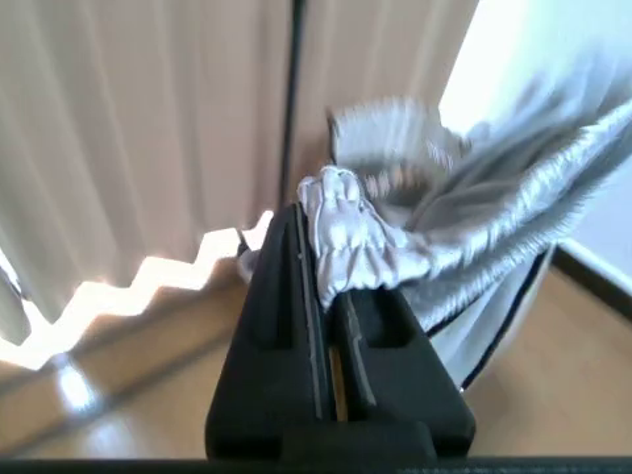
[request] What depth does the camera see the surface at <52, 167> at (inches)?
[reply] It's about 29.8 inches away.
[request] How far is the surface at <169, 415> from me, looking through this camera (inches)?
[reply] I'd say 35.8 inches.
[request] Need depth of the surface at <610, 302> from the camera. I need it in inches.
[reply] 49.0 inches from the camera.
[request] How far from the camera would you say the surface at <541, 331> is (inches)?
[reply] Close to 46.0 inches.
[request] Depth reading at the surface at <415, 37> (inches)?
[reply] The surface at <415, 37> sits about 46.0 inches away.
[request] Depth estimate for the surface at <202, 398>, please. I need it in inches.
[reply] Approximately 37.3 inches.
[request] Along the viewing direction, how far away is the surface at <52, 87> (inches)?
[reply] Close to 26.2 inches.
